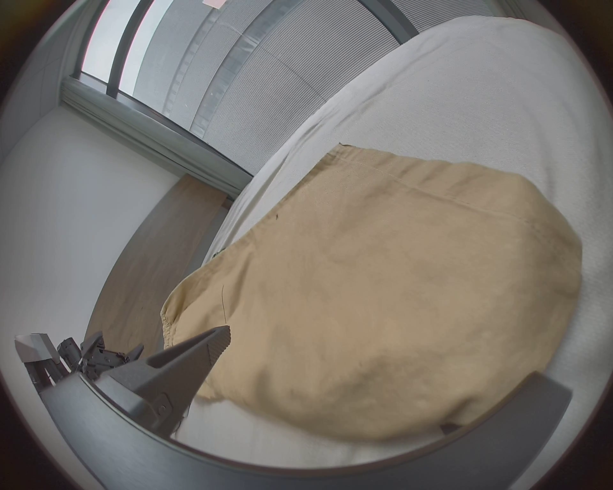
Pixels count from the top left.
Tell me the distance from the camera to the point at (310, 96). 75.0 centimetres
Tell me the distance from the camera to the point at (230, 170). 107.9 centimetres
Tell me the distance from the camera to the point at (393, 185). 9.8 centimetres
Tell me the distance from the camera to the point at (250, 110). 83.2 centimetres
